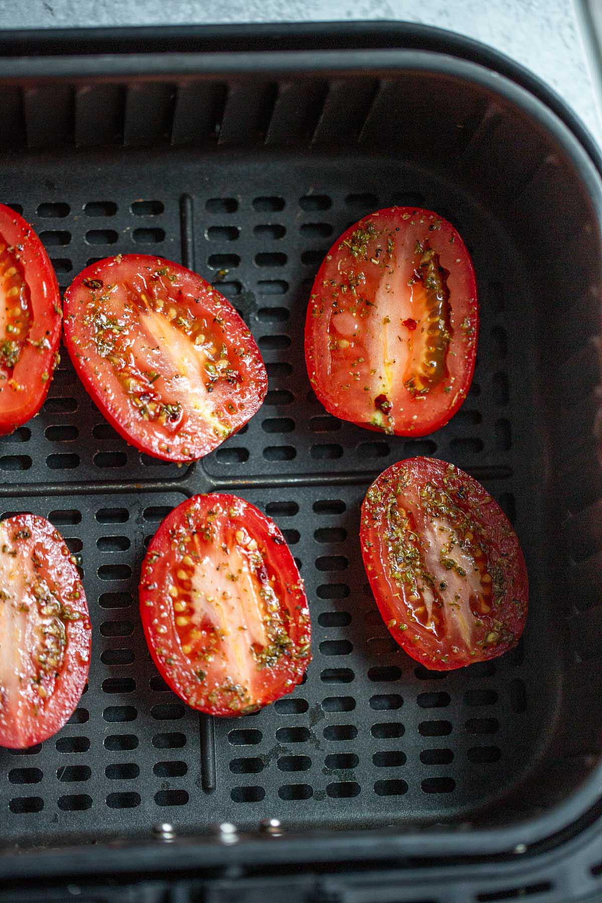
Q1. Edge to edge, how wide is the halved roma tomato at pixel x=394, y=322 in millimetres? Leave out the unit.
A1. 49

